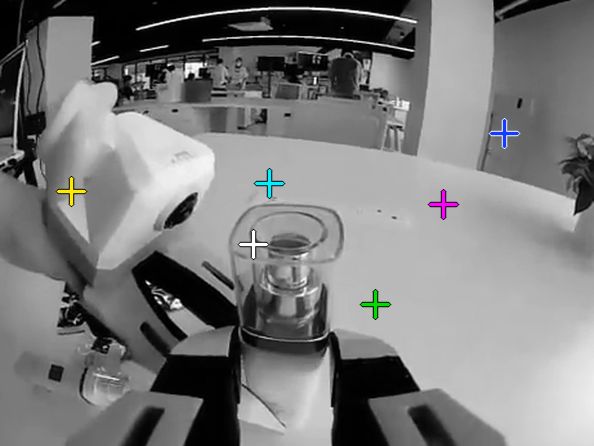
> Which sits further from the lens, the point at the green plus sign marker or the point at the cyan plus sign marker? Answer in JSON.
{"answer": "point at the cyan plus sign marker"}
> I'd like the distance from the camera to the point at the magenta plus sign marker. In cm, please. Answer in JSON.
{"answer_cm": 55.5}
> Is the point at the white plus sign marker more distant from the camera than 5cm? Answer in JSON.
{"answer": true}
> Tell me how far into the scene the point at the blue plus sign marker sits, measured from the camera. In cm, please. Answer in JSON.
{"answer_cm": 216.2}
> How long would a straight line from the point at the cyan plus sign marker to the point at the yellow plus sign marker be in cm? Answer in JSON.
{"answer_cm": 50.8}
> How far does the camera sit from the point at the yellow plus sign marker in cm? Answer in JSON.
{"answer_cm": 7.8}
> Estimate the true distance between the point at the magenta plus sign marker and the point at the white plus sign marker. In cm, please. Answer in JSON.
{"answer_cm": 58.3}
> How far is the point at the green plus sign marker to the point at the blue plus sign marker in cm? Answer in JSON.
{"answer_cm": 303.3}
